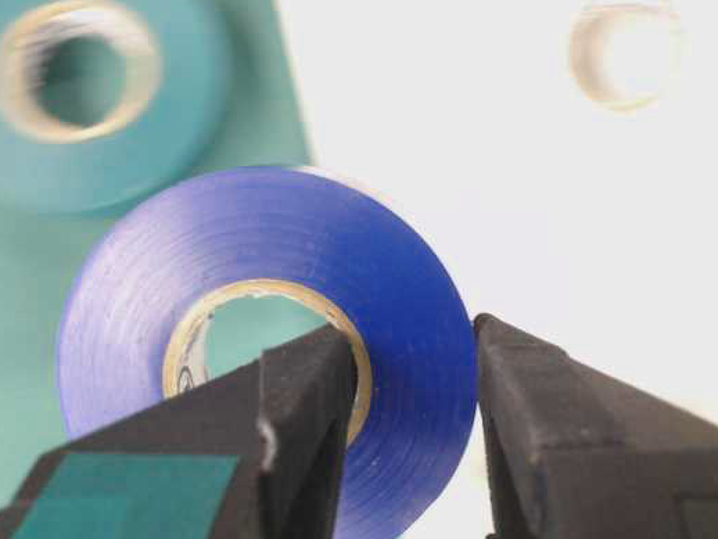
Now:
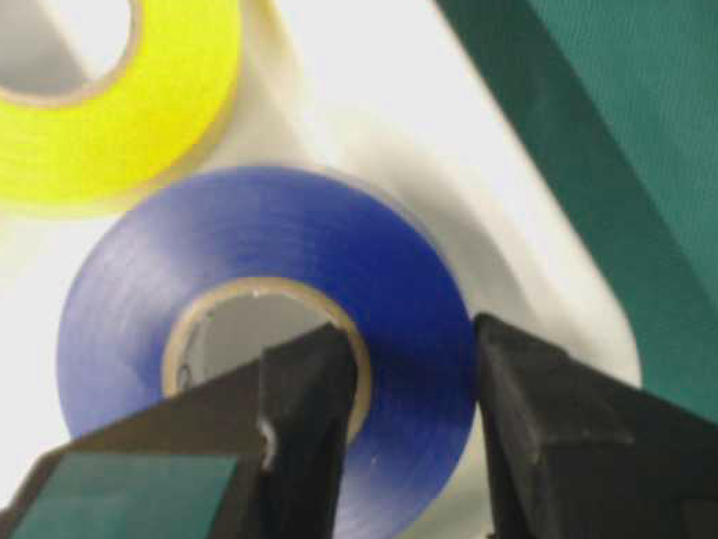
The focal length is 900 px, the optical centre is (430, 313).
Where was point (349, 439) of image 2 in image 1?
moved
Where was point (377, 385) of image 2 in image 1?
moved
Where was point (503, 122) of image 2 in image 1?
out of view
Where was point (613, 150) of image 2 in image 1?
out of view
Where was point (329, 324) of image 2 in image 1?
moved
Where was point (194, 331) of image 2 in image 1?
moved
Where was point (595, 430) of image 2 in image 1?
on the gripper
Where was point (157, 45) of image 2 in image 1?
out of view
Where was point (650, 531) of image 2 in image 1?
on the gripper
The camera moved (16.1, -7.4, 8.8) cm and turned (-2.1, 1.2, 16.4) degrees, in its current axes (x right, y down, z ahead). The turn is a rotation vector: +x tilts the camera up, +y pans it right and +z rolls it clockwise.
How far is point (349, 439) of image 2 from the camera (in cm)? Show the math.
Same point in image 1: it moved, so can't triangulate
Depth by eye ~ 15.2 cm
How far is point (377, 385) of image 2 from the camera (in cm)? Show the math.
Same point in image 1: it moved, so can't triangulate
Depth by eye ~ 15.2 cm
